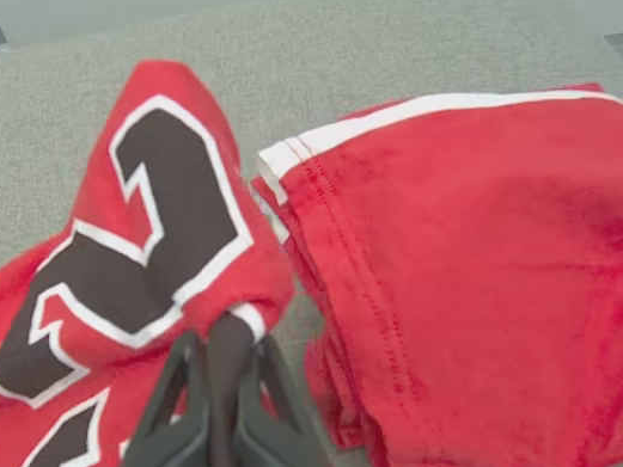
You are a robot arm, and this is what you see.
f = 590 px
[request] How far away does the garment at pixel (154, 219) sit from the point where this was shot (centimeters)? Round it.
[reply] 10 centimeters
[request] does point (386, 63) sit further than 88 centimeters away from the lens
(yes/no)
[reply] No
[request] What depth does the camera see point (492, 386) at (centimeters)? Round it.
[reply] 20 centimeters
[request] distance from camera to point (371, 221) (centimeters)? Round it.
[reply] 23 centimeters
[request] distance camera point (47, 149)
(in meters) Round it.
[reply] 0.30 meters
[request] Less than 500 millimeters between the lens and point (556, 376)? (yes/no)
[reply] Yes
